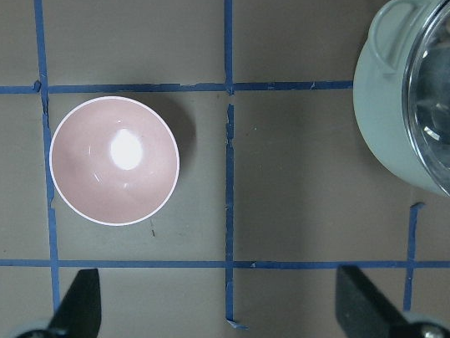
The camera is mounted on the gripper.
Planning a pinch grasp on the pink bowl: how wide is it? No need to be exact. 149 millimeters.
